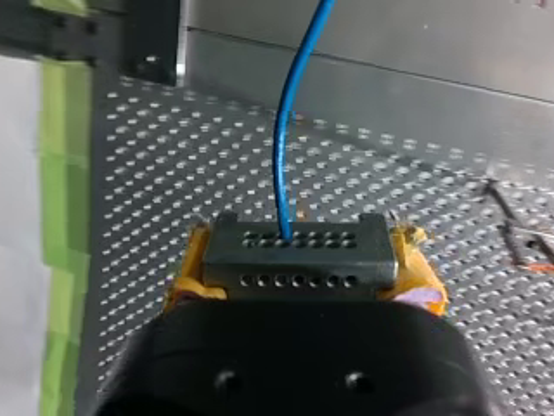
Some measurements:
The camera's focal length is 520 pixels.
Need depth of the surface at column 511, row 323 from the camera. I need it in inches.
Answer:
19.6 in
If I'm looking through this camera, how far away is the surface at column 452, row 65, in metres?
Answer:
0.442 m
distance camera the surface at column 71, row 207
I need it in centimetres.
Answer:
58.1 cm
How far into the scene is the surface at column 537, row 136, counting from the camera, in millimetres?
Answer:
443 mm
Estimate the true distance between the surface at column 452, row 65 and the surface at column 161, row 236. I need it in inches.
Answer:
13.1 in
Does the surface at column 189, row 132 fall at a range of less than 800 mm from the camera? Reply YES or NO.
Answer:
YES
